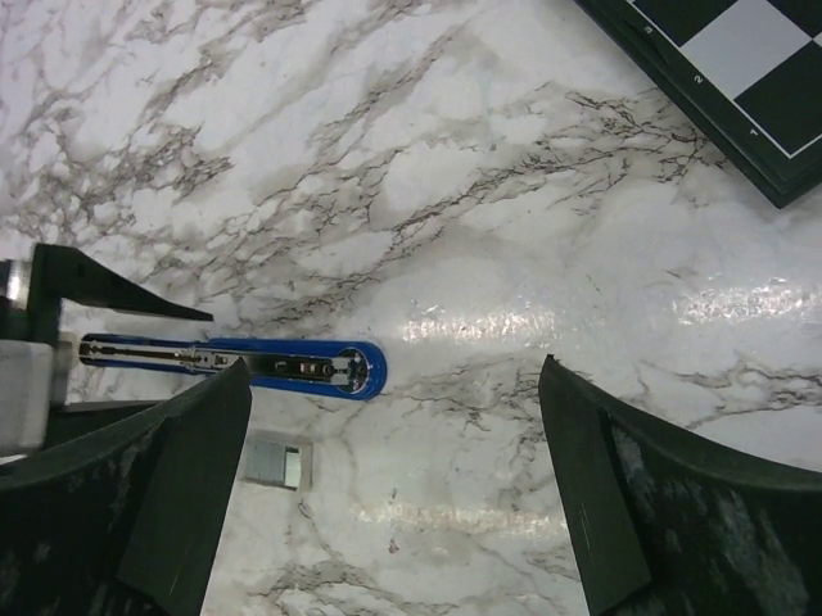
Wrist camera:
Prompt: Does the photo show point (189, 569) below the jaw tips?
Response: Yes.

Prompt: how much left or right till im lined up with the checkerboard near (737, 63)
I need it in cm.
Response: The horizontal offset in the image from the tool tip to the checkerboard near (737, 63) is 15.0 cm right.

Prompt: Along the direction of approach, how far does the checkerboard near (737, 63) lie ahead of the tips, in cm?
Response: Only counting the approach direction, the checkerboard near (737, 63) is forward of the fingertip plane by 14.3 cm.

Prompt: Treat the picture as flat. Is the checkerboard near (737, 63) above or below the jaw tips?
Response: In the picture, the checkerboard near (737, 63) is above the jaw tips.

